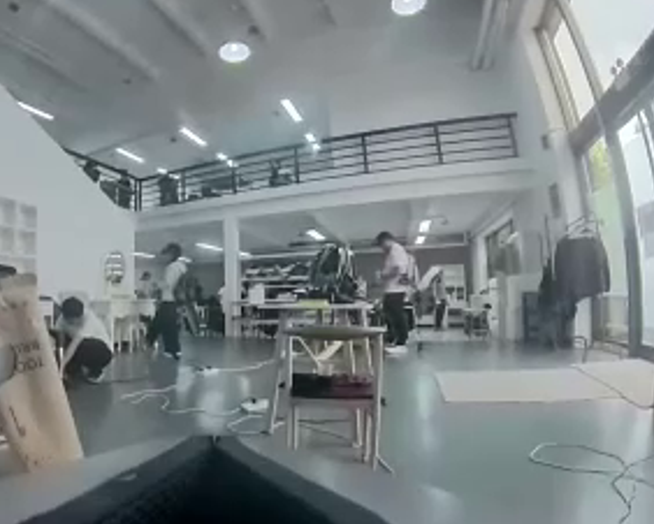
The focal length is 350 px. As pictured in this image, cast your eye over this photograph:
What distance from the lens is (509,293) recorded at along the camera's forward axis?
18.069ft

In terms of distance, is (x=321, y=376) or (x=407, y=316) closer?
(x=321, y=376)

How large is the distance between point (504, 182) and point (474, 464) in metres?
4.78

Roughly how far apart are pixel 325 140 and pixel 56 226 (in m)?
4.58

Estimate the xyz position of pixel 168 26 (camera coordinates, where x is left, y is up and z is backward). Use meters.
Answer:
(2.717, 4.509, -5.384)

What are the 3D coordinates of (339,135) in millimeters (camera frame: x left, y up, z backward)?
(-284, 2232, -6172)

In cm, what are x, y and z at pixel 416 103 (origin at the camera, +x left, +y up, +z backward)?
(-159.7, 265.3, -584.9)

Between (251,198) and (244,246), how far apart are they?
1.40 m

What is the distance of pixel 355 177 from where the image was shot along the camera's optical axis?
5.76 m

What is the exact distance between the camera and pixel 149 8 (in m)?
4.85

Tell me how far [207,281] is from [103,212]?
8.515ft

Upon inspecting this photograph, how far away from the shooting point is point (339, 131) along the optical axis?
6.15 meters

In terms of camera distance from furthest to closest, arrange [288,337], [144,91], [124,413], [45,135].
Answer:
[144,91], [45,135], [124,413], [288,337]

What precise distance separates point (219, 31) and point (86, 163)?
3986 millimetres

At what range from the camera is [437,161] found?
574.1cm

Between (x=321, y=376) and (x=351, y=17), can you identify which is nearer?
(x=321, y=376)

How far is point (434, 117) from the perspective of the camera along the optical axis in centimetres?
576.7

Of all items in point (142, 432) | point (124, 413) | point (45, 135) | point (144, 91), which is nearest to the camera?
point (142, 432)

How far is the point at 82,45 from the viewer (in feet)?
16.12

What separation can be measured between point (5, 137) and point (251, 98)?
4693mm

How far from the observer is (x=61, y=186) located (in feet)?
11.74

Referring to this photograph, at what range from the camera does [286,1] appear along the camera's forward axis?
17.407 ft

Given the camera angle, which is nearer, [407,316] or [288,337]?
[288,337]
